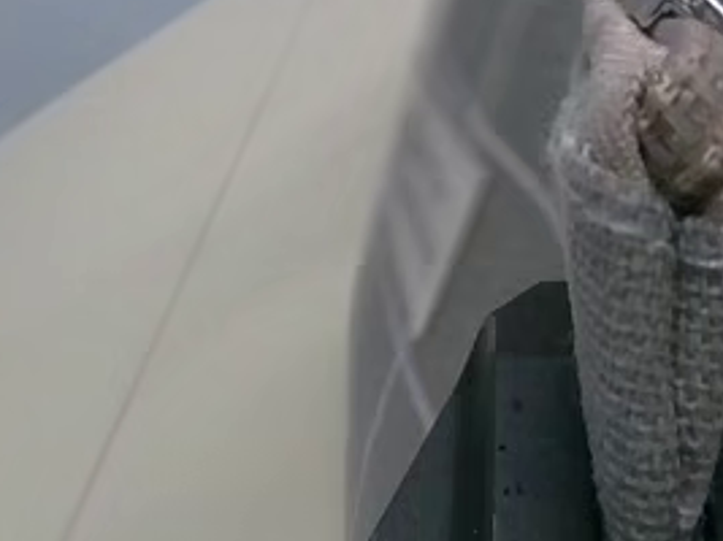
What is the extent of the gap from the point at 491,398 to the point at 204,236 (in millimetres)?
369

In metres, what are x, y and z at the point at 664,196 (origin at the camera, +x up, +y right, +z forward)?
(0.004, 0.018, 0.061)

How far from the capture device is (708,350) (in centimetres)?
6.1

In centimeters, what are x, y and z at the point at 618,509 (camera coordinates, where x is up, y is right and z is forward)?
(-1.4, 1.5, 6.1)

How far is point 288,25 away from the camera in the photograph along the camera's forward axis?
0.585m

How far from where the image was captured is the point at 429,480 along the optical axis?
7.0cm

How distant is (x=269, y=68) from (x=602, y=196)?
50.0 cm

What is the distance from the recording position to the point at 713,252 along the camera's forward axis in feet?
0.198

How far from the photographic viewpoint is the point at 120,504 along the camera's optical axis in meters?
0.320

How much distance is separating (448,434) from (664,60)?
1.13 inches

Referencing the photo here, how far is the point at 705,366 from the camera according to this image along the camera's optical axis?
0.061 metres

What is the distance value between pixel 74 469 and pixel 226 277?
0.266 feet

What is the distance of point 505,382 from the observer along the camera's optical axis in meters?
0.072

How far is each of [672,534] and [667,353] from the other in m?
0.011

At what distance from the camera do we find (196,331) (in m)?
0.373

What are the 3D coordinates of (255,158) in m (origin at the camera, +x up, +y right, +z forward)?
(0.048, -0.043, 0.458)

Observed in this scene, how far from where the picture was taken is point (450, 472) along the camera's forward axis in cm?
6.9
